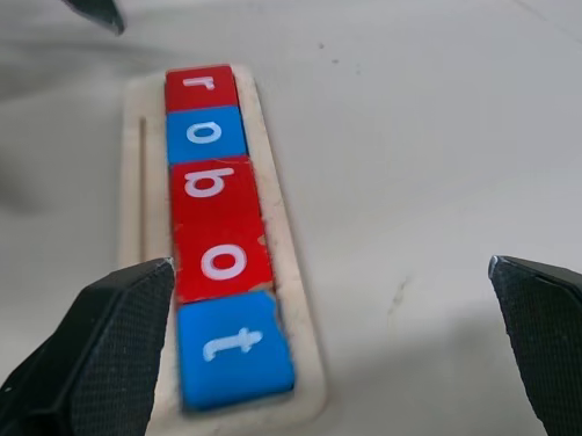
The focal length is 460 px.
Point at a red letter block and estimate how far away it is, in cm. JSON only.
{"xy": [220, 254], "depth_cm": 15.2}
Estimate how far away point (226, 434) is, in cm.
12.5
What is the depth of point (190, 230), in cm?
15.8
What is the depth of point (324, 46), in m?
0.24
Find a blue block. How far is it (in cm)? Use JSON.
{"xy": [233, 351], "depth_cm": 13.1}
